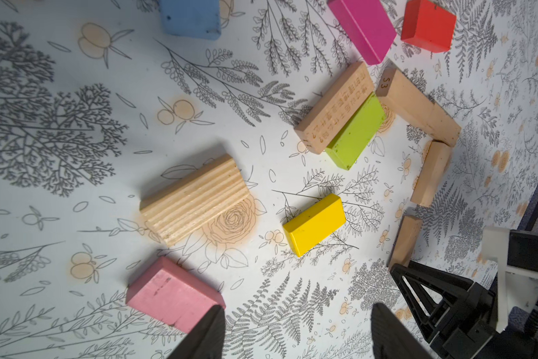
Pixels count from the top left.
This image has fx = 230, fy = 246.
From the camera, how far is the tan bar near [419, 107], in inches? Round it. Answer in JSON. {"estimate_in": 9}
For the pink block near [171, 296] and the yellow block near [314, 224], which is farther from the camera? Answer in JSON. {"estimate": "yellow block"}
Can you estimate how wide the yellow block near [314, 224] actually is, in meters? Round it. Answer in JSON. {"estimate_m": 0.03}
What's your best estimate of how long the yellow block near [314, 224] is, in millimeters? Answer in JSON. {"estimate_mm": 60}
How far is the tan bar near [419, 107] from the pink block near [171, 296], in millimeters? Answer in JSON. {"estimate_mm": 265}
